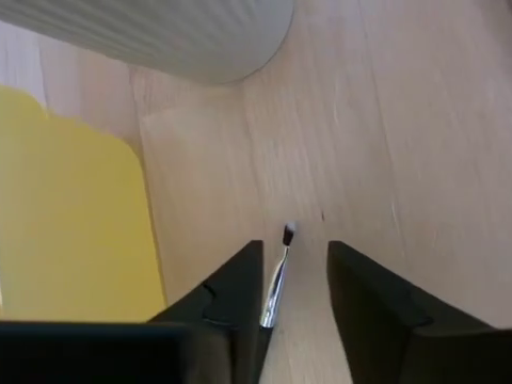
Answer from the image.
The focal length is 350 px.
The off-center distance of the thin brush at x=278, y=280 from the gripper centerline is 0.004 m left.
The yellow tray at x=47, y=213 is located 0.070 m from the end effector's fingertips.
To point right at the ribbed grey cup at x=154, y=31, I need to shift 0.033 m left and 0.063 m up.
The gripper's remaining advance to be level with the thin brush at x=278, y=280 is 0.011 m.
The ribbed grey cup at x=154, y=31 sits 0.073 m from the camera.
